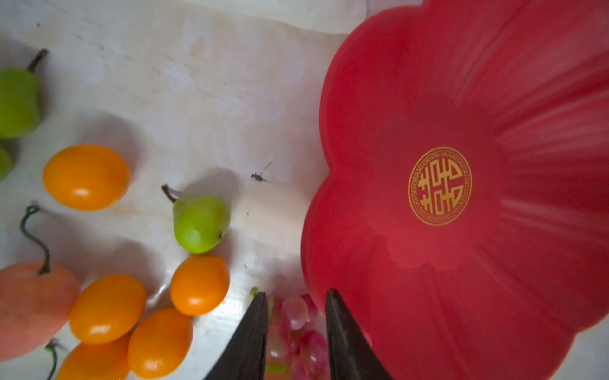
distance from camera to the round gold emblem near [440, 186] (cm): 17
camera-to-point at [153, 311] distance (cm): 14
the point at [224, 114] depth estimate (cm): 14
the point at [201, 25]/the point at [422, 190] farther from lens: point at [422, 190]
the point at [263, 236] camera distance (cm): 15
distance the round gold emblem near [440, 186] to the point at [224, 114] (cm): 17
